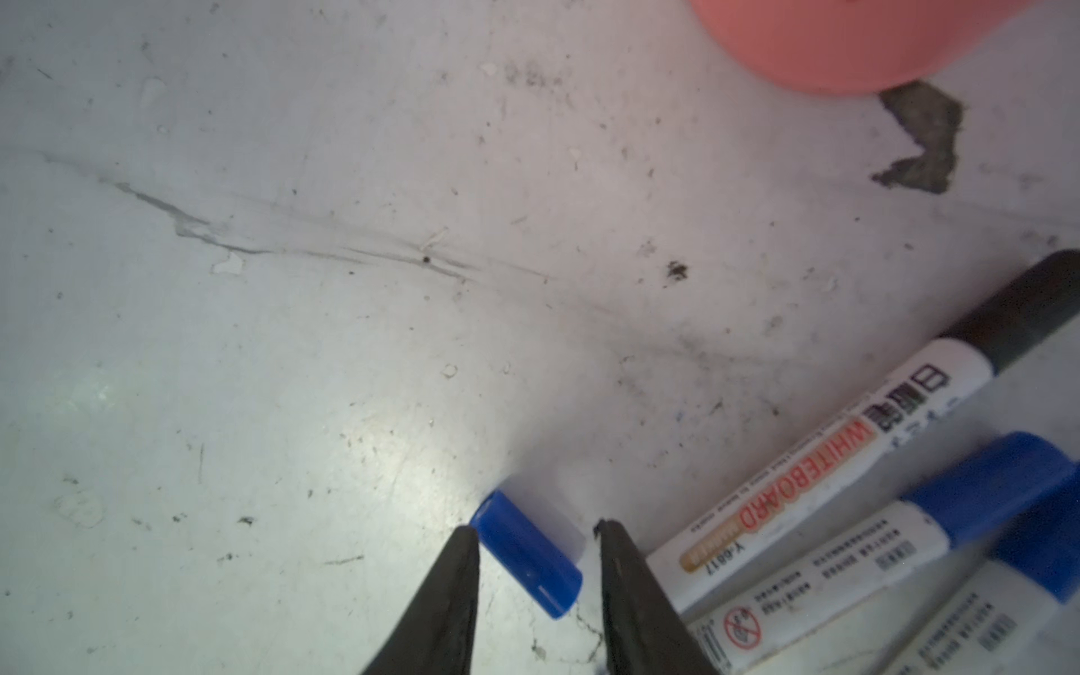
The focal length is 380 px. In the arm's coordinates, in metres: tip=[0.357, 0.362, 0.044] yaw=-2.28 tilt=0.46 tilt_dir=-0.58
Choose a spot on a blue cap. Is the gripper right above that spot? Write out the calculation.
Blue cap: pixel (526, 556)
Going straight down, the gripper lands at: (534, 502)
Gap right in the picture ≈ -0.002 m
Gap up in the picture ≈ -0.011 m
Picture right, in the arm's axes = (cos(yaw), sin(yaw)) = (cos(-2.28), sin(-2.28)) = (-0.651, -0.759)
Picture up, in the arm's axes = (-sin(yaw), cos(yaw)) = (0.759, -0.651)
Move = gap right × picture right + gap up × picture up = -0.002 × (-0.651, -0.759) + (-0.011) × (0.759, -0.651) = (-0.007, 0.009) m
Target = tip + move = (0.357, 0.362) + (-0.007, 0.009) = (0.350, 0.371) m
Distance to move = √((-0.007)² + 0.009²) = 0.011 m
Lined up (within 0.02 m)? 0.011 < 0.02, so yes
